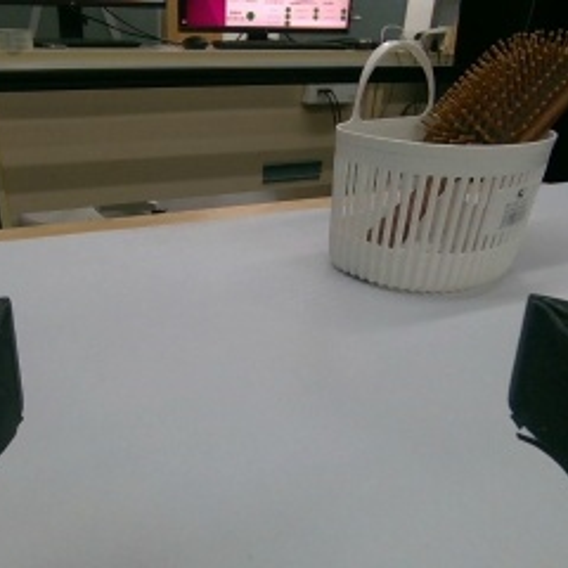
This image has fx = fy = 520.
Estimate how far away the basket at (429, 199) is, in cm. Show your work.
Real span ≈ 13.4 cm
Edges: (337, 144), (529, 210)
Apparent span = √((529 - 337)² + (210 - 144)²) = 203 px
Depth = focal length · real span / apparent span = 520 · 13.4 / 203 = 34.3 cm
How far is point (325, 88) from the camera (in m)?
1.570
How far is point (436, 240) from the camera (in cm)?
33.0
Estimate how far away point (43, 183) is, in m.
1.421
